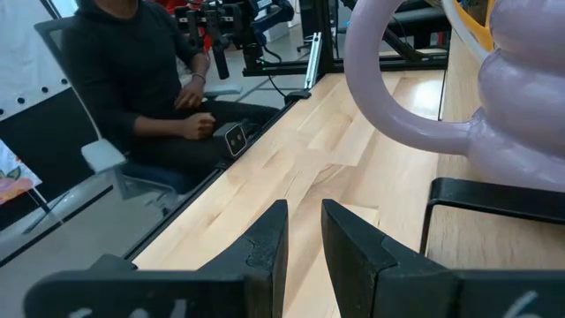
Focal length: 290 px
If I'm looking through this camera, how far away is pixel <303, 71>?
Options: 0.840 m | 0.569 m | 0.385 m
0.840 m
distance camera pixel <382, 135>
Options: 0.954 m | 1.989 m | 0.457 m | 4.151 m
0.457 m
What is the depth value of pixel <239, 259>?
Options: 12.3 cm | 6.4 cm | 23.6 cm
6.4 cm
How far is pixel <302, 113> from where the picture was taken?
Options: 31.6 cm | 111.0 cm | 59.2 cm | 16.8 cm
59.2 cm
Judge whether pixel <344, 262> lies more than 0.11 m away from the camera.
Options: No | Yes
No
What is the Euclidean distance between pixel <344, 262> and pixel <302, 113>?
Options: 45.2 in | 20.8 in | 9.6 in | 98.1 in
20.8 in
